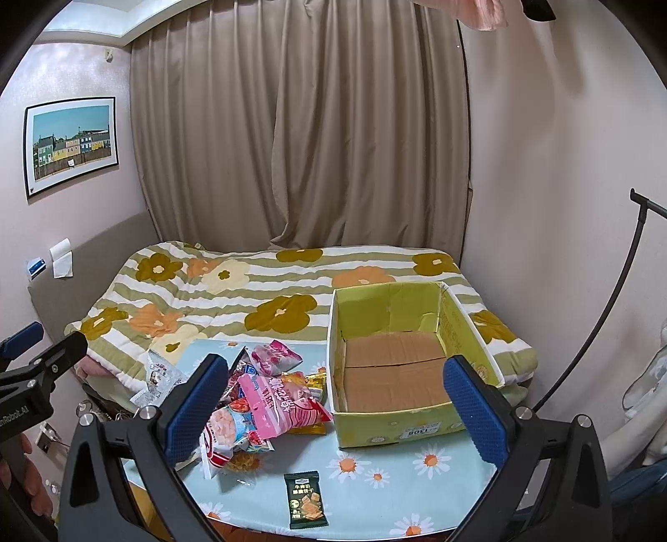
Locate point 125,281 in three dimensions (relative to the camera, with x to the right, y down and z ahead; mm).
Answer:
(-1166, -15, 1075)

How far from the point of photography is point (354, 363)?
51.6 centimetres

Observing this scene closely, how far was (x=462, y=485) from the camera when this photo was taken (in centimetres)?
26.6

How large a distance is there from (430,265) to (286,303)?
2.473ft

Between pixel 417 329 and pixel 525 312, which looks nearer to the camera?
pixel 417 329

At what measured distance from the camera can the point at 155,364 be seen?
335 mm

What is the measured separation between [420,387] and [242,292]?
3.145ft

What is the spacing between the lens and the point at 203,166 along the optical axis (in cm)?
141.3

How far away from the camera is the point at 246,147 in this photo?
1.33 m

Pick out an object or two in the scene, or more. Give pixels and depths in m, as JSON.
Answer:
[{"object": "box", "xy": [400, 430], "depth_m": 0.314}, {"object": "green packet", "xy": [305, 499], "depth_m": 0.276}]

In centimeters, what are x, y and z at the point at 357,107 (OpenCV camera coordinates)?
(13.1, -99.3, 118.4)

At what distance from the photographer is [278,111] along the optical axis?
1138 mm

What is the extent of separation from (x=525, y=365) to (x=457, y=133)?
1279mm

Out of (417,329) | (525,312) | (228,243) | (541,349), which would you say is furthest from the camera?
(228,243)

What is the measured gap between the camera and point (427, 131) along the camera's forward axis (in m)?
1.25

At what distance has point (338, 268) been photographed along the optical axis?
129.8 centimetres

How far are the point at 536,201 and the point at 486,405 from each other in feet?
3.40

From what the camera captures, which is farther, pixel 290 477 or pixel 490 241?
pixel 490 241
